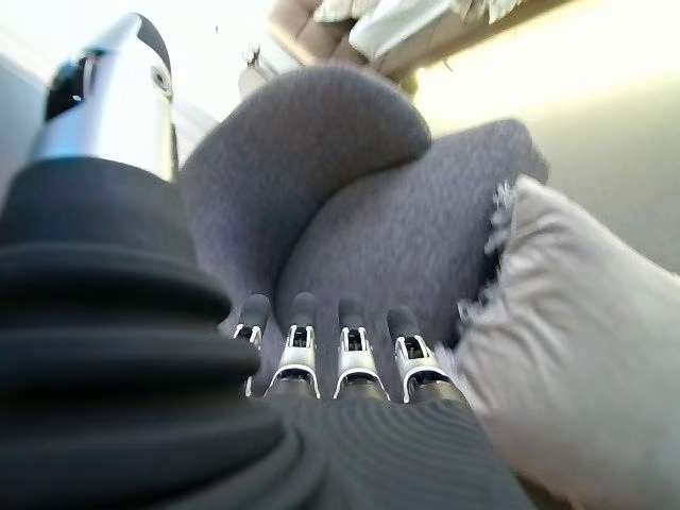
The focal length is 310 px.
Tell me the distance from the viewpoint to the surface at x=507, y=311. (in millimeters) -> Depth: 405 millimetres.
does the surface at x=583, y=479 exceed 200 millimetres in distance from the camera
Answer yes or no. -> yes
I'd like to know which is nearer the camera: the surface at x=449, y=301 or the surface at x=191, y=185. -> The surface at x=449, y=301 is closer.
